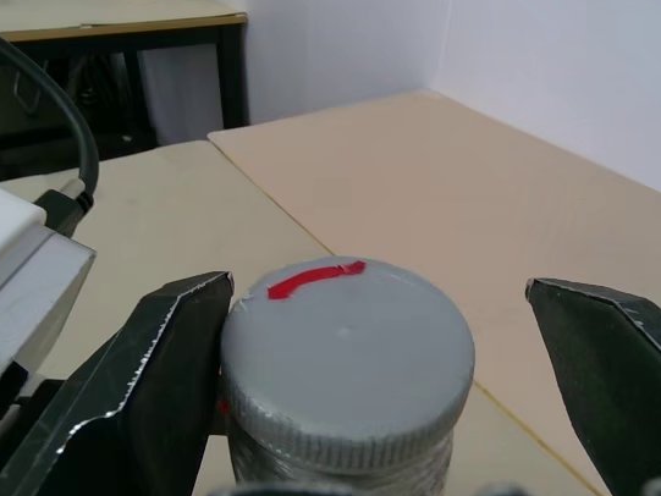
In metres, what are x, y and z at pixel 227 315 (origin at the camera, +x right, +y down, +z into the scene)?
(-0.018, 0.012, 0.086)

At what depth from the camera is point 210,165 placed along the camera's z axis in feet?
1.847

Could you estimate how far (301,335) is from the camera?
0.254 feet

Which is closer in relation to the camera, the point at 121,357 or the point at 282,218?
the point at 121,357

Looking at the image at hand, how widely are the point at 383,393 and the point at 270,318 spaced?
0.073 ft

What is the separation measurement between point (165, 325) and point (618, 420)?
69mm

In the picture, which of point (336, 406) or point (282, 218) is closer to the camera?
point (336, 406)

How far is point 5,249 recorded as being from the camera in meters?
0.096

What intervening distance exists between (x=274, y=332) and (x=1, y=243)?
61mm

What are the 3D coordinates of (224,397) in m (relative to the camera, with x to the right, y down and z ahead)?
(-0.017, 0.025, 0.079)

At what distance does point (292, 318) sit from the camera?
8.0 cm

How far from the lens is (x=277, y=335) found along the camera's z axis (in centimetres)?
7.7

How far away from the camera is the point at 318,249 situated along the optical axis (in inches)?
17.43

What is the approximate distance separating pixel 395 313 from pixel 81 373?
0.050 meters

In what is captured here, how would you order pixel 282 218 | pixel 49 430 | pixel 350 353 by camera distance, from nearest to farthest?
pixel 49 430 < pixel 350 353 < pixel 282 218

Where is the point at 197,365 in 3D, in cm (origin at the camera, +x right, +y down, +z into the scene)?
(-2.1, 1.9, 7.6)

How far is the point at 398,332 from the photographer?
0.083 meters

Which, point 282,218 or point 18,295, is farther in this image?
point 282,218

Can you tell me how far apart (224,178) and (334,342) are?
487 mm

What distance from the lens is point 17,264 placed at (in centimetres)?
9.8

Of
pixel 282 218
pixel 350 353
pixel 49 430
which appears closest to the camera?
pixel 49 430

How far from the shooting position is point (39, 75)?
0.175 m

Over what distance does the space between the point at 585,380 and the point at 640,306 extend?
16 mm
